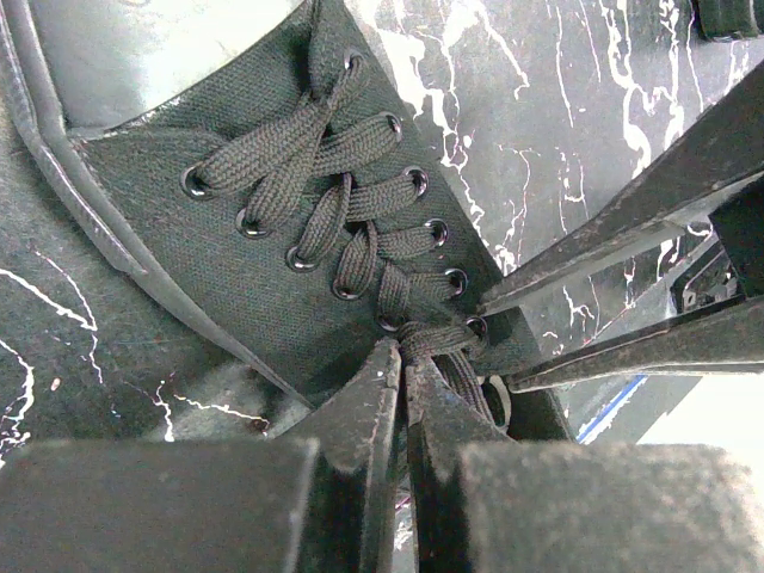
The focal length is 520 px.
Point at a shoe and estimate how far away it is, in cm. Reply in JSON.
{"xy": [262, 197], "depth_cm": 12.3}
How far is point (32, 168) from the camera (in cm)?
12.9
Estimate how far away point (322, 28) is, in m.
0.121
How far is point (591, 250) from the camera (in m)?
0.124
